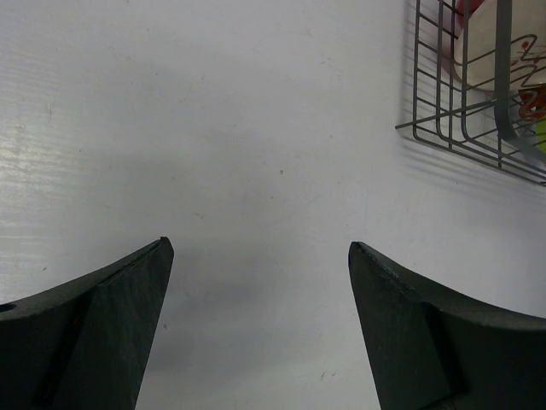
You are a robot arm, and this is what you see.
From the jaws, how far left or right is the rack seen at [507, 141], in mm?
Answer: Right by 179 millimeters.
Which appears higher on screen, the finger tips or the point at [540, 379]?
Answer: The finger tips.
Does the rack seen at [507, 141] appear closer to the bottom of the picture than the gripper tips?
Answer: No.
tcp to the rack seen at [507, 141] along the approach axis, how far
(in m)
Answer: 0.114 meters.
